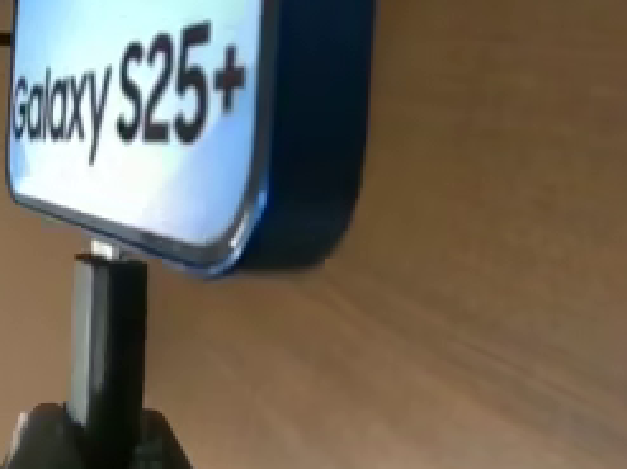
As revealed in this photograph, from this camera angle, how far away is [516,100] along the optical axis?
0.531m

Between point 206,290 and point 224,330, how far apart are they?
0.062m

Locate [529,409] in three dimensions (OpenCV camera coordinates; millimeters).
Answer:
(105, 88, 471)

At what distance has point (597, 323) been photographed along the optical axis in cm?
45.0

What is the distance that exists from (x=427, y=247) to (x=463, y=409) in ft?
0.347

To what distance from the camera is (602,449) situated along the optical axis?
0.432 meters

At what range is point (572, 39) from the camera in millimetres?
506

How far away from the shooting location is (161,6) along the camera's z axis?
7.1 cm

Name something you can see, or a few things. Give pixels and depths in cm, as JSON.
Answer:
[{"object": "charger plug", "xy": [107, 335], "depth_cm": 8.9}]

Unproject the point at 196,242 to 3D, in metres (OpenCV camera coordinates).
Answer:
(-0.009, 0.001, 0.064)

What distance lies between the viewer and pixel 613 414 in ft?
1.422

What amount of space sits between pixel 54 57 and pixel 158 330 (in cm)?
79.6

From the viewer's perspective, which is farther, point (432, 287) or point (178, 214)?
point (432, 287)

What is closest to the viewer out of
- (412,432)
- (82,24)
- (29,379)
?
(82,24)

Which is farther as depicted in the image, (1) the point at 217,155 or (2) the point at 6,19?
(2) the point at 6,19

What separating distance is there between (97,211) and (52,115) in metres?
0.021

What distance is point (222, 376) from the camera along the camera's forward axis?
2.411ft

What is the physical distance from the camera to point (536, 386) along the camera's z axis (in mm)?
470
